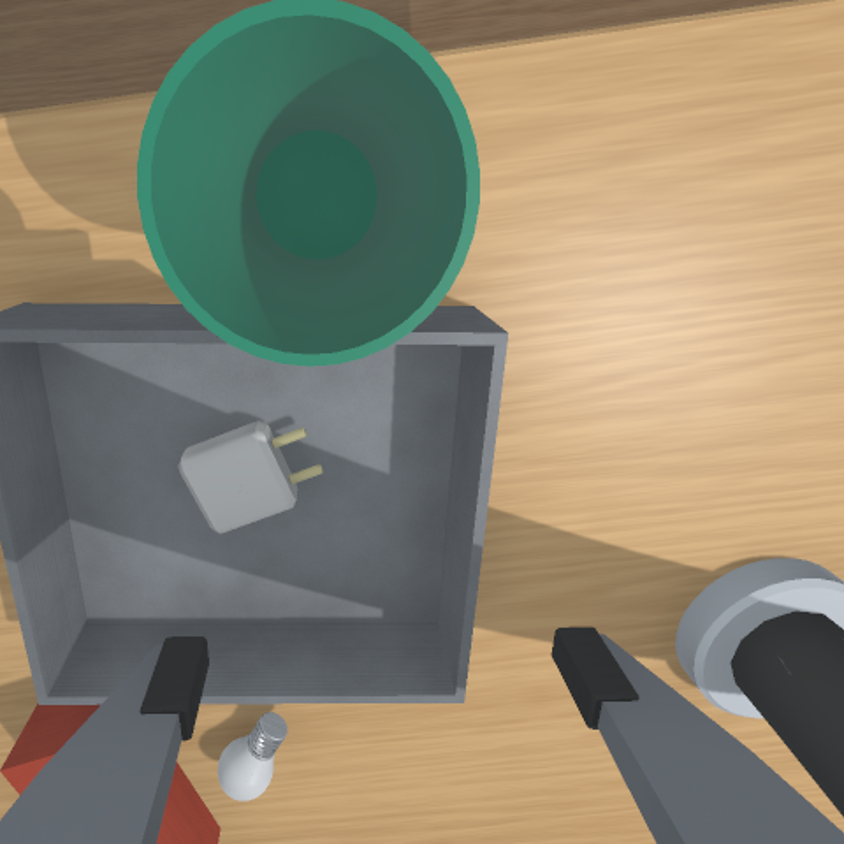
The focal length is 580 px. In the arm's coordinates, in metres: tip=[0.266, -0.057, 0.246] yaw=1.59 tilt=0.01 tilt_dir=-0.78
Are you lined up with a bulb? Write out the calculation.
Bulb: pixel (252, 758)
Going straight down, the gripper lands at: (349, 383)
Offset right in the picture ~ -0.052 m
Offset up in the picture ~ -0.202 m
Picture right, in the arm's axes = (cos(yaw), sin(yaw)) = (cos(1.59), sin(1.59)) = (-0.019, 1.000)
Picture up, in the arm's axes = (-sin(yaw), cos(yaw)) = (-1.000, -0.019)
Move = offset right * picture right + offset up * picture up = -0.052 * (-0.019, 1.000) + (-0.202) * (-1.000, -0.019) = (0.203, -0.048) m
Target = tip + move = (0.266, -0.057) + (0.203, -0.048) = (0.469, -0.105) m
Length of the move = sqrt(0.203**2 + (-0.048)**2) = 0.209 m
Lined up (within 0.02 m)? 0.209 >= 0.02, so no
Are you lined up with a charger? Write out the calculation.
Charger: pixel (243, 475)
Going straight down, the gripper lands at: (349, 383)
Offset right in the picture ~ -0.046 m
Offset up in the picture ~ -0.034 m
Picture right, in the arm's axes = (cos(yaw), sin(yaw)) = (cos(1.59), sin(1.59)) = (-0.019, 1.000)
Picture up, in the arm's axes = (-sin(yaw), cos(yaw)) = (-1.000, -0.019)
Move = offset right * picture right + offset up * picture up = -0.046 * (-0.019, 1.000) + (-0.034) * (-1.000, -0.019) = (0.035, -0.045) m
Target = tip + move = (0.266, -0.057) + (0.035, -0.045) = (0.301, -0.102) m
Length of the move = sqrt(0.035**2 + (-0.045)**2) = 0.057 m
Lined up (within 0.02 m)? 0.057 >= 0.02, so no
